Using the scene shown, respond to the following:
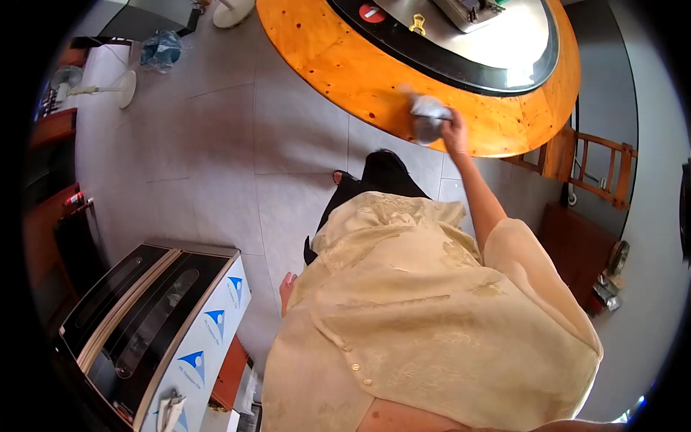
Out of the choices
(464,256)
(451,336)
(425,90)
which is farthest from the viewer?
(425,90)

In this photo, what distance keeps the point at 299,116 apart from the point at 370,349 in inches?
49.30

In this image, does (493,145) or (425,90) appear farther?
(493,145)

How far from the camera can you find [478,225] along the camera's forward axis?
40.7 centimetres

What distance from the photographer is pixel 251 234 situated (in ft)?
4.629

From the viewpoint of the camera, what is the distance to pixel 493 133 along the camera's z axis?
57.2 cm

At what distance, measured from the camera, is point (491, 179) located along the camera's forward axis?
136.7 centimetres

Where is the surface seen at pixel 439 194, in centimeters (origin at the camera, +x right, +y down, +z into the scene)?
(51.5, -12.6, 136.9)

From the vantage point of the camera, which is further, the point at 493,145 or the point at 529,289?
the point at 493,145

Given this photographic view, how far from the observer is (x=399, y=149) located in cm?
127.9

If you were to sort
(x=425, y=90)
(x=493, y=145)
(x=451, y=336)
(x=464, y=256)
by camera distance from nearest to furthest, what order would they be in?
(x=451, y=336), (x=464, y=256), (x=425, y=90), (x=493, y=145)

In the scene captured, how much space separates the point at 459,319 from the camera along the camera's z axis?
0.158m

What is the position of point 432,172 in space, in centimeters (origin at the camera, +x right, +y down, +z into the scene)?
(45.4, -26.1, 132.1)

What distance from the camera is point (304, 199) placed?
1326 mm

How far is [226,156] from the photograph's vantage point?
122.0 cm

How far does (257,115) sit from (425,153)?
106.5 centimetres

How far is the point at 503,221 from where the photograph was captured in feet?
1.100

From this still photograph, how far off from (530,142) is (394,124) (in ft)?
1.670

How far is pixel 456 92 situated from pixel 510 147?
26.8 cm

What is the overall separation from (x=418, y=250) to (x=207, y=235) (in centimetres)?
165.1

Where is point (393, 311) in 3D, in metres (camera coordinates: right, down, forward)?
(0.029, 0.085, 0.179)

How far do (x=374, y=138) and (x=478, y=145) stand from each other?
2.471 feet

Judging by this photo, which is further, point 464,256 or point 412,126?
point 412,126
